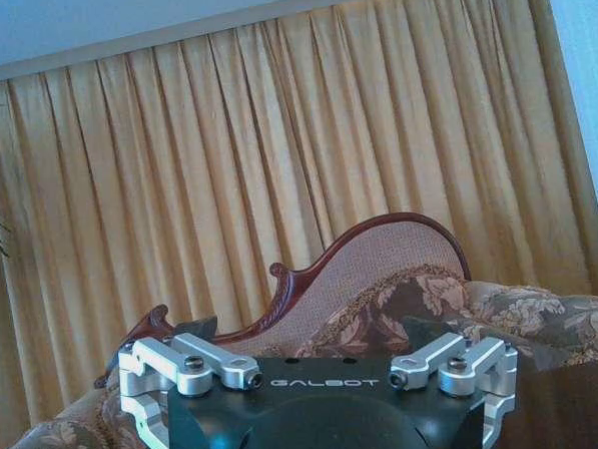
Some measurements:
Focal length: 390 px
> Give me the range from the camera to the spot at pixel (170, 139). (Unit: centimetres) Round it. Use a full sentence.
Relative to the camera, the spot at pixel (170, 139) sits at a depth of 228 cm.
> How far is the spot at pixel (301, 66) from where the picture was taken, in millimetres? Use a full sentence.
From the viewpoint of this photo, the spot at pixel (301, 66) is 2305 mm away.
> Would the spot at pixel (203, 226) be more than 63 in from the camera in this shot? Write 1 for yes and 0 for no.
1
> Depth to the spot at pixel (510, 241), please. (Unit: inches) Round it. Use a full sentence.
The spot at pixel (510, 241) lies at roughly 87 in from the camera.
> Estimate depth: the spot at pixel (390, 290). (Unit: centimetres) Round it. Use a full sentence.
The spot at pixel (390, 290) is at a depth of 143 cm.
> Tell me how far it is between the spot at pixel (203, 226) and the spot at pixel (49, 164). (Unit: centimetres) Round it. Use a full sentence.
The Euclidean distance from the spot at pixel (203, 226) to the spot at pixel (49, 164) measures 99 cm.
